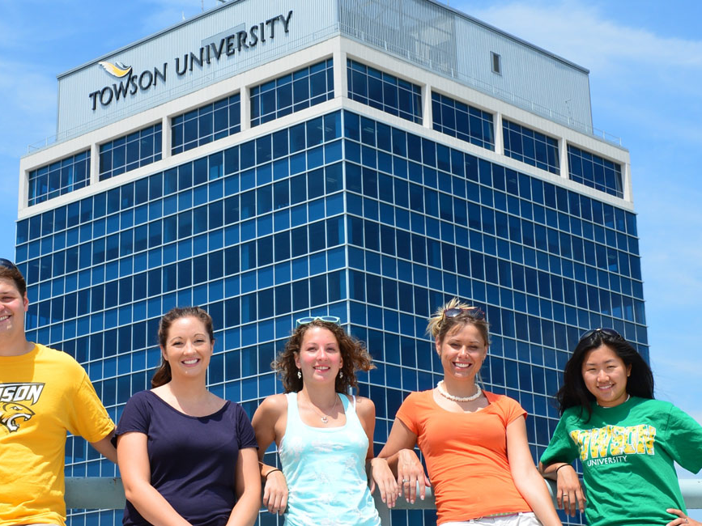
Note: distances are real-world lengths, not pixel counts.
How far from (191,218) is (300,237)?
6869 mm

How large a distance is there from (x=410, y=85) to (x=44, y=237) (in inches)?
802

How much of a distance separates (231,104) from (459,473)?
48872mm

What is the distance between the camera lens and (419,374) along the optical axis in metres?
50.3

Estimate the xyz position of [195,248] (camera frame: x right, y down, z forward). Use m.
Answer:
(-6.90, -0.66, 54.69)

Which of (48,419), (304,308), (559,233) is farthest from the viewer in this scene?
(559,233)

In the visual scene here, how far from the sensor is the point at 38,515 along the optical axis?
20.7 ft

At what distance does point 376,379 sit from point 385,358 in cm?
98

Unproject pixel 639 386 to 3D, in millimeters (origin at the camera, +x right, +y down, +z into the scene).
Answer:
(1722, 738, 7412)

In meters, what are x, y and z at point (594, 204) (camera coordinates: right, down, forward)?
(12.07, -2.91, 61.42)

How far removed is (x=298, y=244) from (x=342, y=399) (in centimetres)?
4360

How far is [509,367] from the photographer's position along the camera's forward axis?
5426 cm

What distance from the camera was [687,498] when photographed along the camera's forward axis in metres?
7.24

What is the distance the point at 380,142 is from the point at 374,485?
1793 inches

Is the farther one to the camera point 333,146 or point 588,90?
point 588,90

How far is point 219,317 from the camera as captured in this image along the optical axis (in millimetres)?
52686

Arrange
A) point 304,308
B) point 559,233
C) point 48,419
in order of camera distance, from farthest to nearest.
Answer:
point 559,233
point 304,308
point 48,419

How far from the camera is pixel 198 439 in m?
6.60

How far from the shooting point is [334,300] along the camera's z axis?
48.9 m

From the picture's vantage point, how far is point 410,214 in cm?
5259

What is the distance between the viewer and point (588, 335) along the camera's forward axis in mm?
7462

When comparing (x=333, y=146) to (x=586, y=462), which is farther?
(x=333, y=146)

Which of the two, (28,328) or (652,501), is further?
(28,328)
